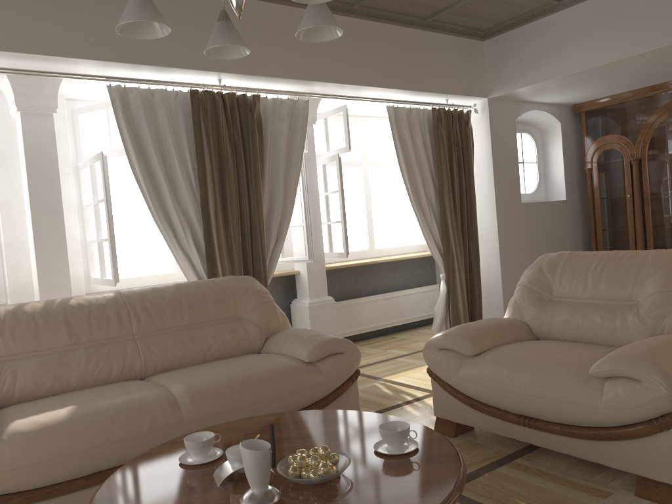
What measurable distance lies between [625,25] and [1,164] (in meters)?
4.80

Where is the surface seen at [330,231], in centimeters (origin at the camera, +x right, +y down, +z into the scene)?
(-5, -19, 541)

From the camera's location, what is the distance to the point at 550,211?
6.32 m

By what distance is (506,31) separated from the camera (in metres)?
5.46

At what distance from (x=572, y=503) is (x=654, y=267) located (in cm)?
120

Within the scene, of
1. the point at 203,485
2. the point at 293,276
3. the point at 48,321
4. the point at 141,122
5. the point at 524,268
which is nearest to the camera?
the point at 203,485

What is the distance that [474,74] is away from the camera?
18.5 feet

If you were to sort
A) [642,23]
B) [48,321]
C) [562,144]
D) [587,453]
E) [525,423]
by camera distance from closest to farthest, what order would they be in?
1. [587,453]
2. [525,423]
3. [48,321]
4. [642,23]
5. [562,144]

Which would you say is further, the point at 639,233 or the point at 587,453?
the point at 639,233

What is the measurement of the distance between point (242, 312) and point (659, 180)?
183 inches

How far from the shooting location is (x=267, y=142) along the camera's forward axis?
4462 millimetres

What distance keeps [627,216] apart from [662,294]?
12.8 ft

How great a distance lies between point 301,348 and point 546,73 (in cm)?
361

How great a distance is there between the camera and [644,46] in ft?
14.8

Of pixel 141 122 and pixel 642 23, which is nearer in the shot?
pixel 141 122

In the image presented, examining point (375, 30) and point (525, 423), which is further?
point (375, 30)

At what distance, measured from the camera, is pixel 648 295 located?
2.73 m

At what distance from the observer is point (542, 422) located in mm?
2585

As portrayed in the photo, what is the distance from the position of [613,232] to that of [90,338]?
5.47 metres

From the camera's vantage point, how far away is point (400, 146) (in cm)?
527

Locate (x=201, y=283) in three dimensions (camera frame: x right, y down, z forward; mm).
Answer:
(-812, 192, 3506)

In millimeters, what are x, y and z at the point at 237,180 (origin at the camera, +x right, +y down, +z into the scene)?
(-726, -523, 4278)

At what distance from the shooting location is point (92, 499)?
1.75 meters
